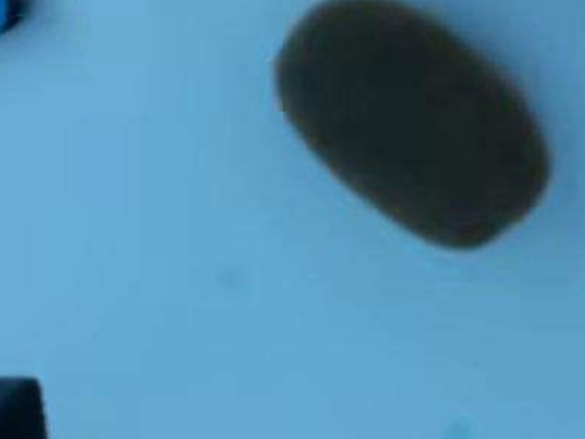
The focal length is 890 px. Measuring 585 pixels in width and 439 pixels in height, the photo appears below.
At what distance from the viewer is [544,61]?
283 mm

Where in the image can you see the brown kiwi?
(414,116)

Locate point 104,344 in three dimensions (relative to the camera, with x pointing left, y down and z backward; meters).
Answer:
(0.063, 0.042, -0.307)

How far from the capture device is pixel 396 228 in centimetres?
29.8

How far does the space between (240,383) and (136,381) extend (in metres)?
0.035

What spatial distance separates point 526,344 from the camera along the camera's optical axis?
31.3cm

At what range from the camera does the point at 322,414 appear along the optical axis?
318 mm

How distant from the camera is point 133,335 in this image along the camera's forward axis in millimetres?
306

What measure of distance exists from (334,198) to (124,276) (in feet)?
0.242

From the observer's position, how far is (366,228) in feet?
0.976

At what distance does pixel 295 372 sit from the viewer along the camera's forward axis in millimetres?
313

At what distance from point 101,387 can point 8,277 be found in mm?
49

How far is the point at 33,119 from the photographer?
282 mm

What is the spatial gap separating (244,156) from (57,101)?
0.197ft

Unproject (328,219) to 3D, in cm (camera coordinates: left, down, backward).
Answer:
(-1.2, 0.0, -29.6)
